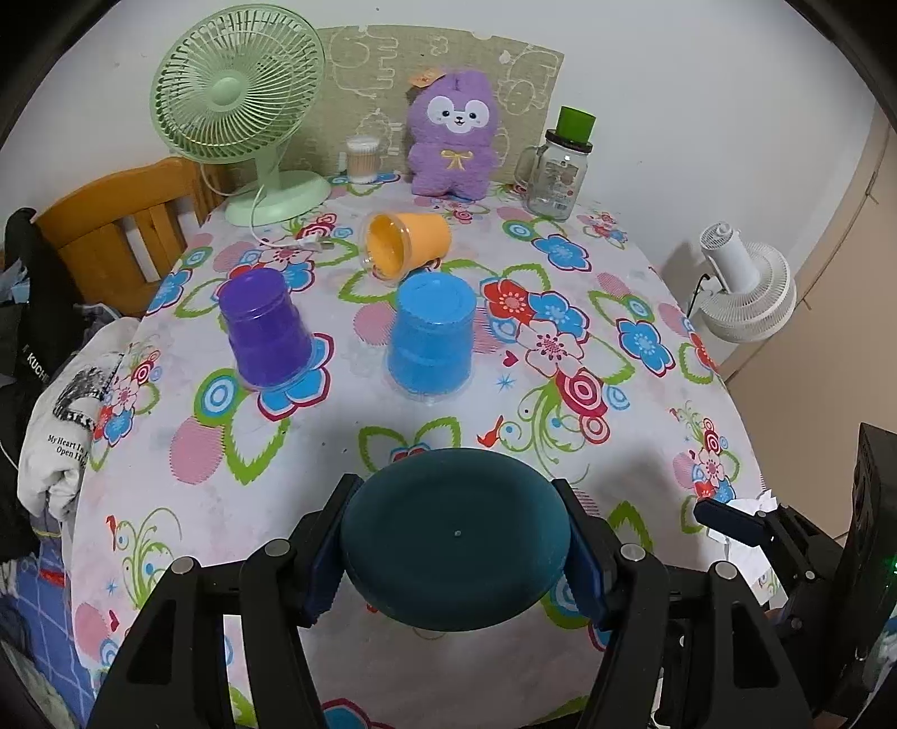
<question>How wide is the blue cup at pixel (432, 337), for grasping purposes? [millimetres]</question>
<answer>58 mm</answer>
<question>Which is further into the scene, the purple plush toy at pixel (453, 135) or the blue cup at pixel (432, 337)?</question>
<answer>The purple plush toy</answer>
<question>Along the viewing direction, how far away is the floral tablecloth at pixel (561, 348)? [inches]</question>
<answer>12.7 in</answer>
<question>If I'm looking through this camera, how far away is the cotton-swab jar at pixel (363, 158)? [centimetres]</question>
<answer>44.2 cm</answer>
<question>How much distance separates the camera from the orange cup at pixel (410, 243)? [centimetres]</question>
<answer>29.6 cm</answer>
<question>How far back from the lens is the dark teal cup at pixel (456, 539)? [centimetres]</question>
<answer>7.4 cm</answer>
